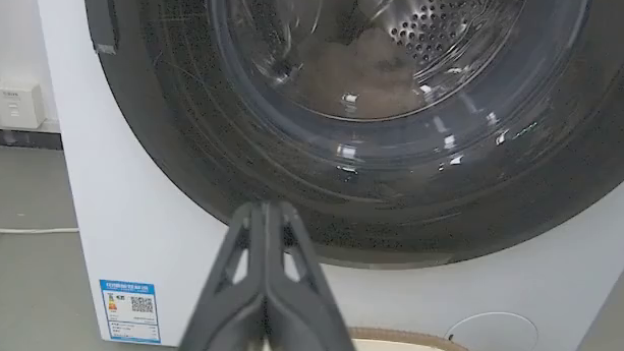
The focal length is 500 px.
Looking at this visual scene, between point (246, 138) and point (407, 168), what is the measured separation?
160mm

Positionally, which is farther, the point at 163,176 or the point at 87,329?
the point at 87,329

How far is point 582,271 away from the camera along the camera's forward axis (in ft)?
1.874

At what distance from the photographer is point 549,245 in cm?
55.3

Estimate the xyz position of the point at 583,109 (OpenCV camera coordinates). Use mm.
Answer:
(228, -55, 434)

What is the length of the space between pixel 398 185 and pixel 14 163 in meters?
0.951

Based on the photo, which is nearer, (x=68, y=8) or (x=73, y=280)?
(x=68, y=8)

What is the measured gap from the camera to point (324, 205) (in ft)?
1.598

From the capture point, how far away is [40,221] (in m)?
0.904

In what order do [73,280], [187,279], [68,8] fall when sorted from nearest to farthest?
1. [68,8]
2. [187,279]
3. [73,280]

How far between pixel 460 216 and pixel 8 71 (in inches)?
40.10

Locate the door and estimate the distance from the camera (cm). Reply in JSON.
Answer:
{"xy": [174, 88], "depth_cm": 43.8}

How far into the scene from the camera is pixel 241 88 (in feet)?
1.552

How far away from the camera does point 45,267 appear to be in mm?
800

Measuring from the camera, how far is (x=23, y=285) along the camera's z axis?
76.0cm

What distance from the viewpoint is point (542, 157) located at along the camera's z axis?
0.456 meters

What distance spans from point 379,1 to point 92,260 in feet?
1.409

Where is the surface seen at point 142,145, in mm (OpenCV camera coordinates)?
(-160, -27, 459)
